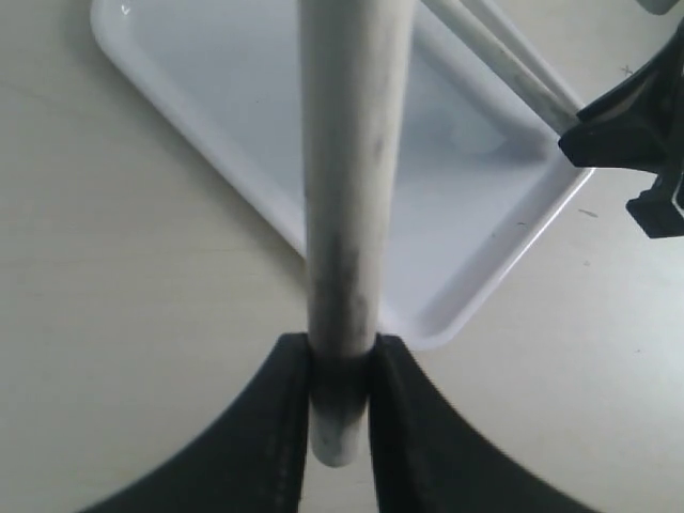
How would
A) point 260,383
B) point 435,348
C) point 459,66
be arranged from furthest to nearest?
point 459,66 > point 435,348 > point 260,383

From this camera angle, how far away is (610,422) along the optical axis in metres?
0.318

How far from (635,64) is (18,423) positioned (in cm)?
41.6

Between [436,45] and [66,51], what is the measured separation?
20.6cm

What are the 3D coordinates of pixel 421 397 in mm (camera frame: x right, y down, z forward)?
(14, 28, 88)

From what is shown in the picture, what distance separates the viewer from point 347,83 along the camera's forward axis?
0.222ft

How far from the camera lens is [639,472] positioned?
0.318 meters

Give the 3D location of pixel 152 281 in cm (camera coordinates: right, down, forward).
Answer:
(-9.5, 2.5, 26.6)

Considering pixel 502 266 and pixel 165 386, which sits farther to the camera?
pixel 502 266

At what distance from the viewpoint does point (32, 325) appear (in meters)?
0.251

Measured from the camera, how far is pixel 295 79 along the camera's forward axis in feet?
0.977

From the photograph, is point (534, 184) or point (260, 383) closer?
point (260, 383)

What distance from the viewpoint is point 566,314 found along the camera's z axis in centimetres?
32.0

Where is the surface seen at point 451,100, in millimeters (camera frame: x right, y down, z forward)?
(67, -80, 319)

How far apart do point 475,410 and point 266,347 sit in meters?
0.123

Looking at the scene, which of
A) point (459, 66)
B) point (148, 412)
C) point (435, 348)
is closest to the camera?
point (148, 412)

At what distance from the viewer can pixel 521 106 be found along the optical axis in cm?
33.0

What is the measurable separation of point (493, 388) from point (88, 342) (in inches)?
8.54

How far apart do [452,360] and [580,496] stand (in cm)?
11.0

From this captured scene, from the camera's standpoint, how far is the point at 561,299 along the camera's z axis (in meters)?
0.321

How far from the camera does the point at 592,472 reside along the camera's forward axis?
310mm

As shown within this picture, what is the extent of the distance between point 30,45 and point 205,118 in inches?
3.58

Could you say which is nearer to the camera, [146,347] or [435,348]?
[146,347]
